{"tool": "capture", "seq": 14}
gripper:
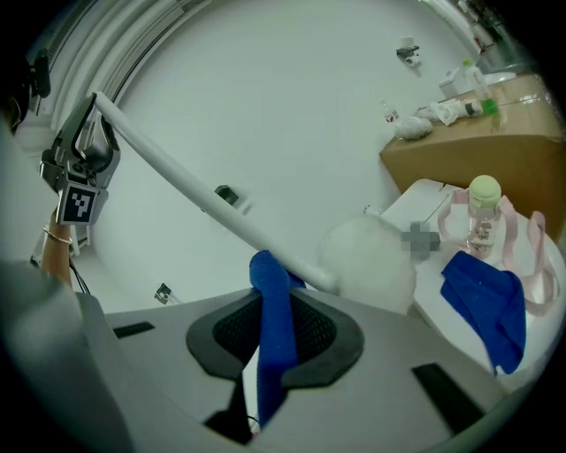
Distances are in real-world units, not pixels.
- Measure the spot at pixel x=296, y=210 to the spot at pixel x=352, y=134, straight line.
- 0.527 m.
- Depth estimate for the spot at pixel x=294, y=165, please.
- 0.656 m.
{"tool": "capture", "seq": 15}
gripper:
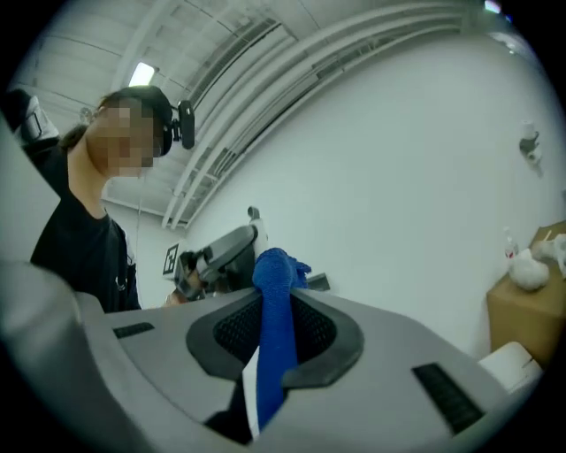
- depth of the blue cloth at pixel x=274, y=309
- 0.090 m.
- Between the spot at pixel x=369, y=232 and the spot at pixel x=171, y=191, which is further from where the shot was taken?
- The spot at pixel x=171, y=191.
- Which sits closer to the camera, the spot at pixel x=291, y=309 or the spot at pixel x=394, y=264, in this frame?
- The spot at pixel x=291, y=309.
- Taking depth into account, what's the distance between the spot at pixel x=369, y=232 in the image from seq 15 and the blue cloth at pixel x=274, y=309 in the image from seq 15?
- 0.697 m.
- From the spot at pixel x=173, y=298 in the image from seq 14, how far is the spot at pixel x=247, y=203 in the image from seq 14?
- 1.305 m.
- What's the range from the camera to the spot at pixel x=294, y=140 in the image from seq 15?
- 1.095 m.
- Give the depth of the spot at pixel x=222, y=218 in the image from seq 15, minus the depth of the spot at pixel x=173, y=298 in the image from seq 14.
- 0.542 m.
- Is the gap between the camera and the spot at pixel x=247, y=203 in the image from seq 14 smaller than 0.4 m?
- No.
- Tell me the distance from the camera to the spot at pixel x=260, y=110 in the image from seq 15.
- 1.149 m.
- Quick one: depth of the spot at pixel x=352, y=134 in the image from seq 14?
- 0.586 m.
